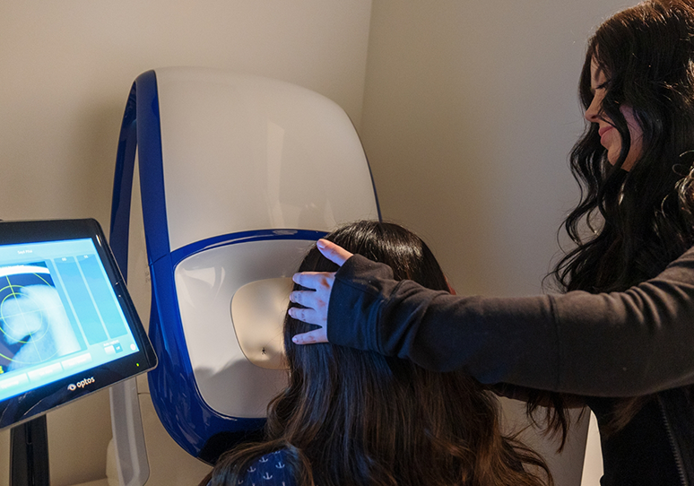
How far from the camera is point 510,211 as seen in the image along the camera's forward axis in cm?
134

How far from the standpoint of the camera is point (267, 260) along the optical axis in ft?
3.49

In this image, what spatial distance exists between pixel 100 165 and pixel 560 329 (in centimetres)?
105

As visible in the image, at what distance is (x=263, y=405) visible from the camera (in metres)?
1.00

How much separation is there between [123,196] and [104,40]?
361 millimetres

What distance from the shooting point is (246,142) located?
1.12 m

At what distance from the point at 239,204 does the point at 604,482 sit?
2.37 feet

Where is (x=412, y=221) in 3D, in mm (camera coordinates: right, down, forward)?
(169, -55, 1605)

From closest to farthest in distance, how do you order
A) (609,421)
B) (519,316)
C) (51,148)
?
(519,316) → (609,421) → (51,148)

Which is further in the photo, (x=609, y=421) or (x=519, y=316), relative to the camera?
(x=609, y=421)

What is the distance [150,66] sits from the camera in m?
1.34

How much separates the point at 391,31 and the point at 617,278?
3.42ft

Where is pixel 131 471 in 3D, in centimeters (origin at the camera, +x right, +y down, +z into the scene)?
(-37, 39, 104)

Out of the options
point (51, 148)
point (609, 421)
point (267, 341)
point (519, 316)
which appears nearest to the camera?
point (519, 316)

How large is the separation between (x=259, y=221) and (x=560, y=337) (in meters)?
0.59

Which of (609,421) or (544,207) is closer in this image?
(609,421)

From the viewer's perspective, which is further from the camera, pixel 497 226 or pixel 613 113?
pixel 497 226

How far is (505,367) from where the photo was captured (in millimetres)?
663

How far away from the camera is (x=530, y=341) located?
656 mm

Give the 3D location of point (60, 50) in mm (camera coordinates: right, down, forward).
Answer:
(-568, -381, 1223)

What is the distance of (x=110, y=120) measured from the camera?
1.32 metres

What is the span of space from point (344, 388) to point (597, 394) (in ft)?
1.02

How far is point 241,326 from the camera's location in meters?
1.01
